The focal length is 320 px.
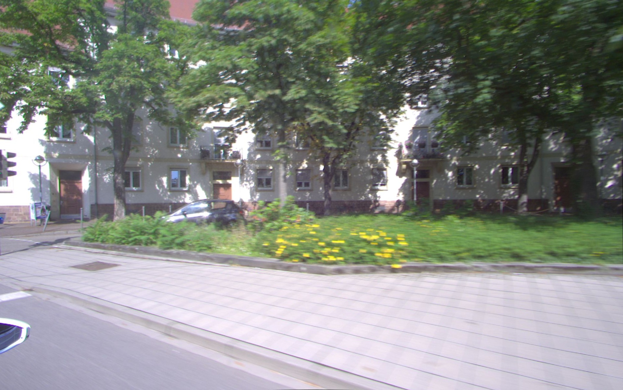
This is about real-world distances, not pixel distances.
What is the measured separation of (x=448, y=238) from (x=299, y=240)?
2837 mm

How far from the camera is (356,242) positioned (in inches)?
234

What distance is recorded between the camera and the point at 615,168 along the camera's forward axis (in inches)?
810

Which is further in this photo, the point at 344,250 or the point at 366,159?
the point at 366,159

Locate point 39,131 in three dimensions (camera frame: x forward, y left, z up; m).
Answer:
(19.46, 16.65, 4.08)

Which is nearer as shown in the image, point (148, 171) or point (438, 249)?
point (438, 249)

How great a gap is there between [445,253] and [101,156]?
22768 millimetres

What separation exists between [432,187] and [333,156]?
846 cm

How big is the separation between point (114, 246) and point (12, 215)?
15.4 metres

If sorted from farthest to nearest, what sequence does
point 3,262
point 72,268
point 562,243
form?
1. point 3,262
2. point 72,268
3. point 562,243

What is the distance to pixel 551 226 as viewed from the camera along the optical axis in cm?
735

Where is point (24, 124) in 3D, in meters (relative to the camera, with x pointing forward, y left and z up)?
(15.47, 13.95, 3.56)

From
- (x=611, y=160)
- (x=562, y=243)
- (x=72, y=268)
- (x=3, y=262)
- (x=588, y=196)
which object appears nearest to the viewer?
(x=562, y=243)

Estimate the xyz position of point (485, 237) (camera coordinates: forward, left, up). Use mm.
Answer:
(5916, -3217, -657)

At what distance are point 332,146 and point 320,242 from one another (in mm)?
4301

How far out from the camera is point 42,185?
17.7 m

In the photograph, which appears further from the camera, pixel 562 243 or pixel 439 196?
pixel 439 196

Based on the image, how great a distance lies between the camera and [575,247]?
547 cm

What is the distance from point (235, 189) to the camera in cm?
2419

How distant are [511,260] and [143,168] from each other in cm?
2273

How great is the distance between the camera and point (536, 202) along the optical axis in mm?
22370

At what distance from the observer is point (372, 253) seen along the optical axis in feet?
18.7

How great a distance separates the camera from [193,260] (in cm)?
720
